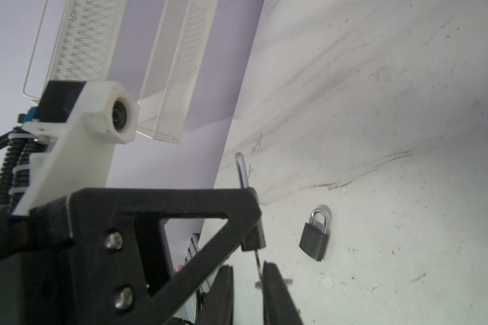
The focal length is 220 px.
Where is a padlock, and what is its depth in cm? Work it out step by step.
Position in the image: (314, 240)
Endpoints: (303, 230), (328, 237)
Size in pixels = √((328 − 303)² + (237 − 230)²) = 26 px
Real size ≈ 2.9 cm
Depth = focal length × real size / size in pixels = 220 × 2.9 / 26 = 24.5 cm
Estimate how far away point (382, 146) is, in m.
0.221
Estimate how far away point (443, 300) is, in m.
0.156
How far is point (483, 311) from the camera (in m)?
0.139
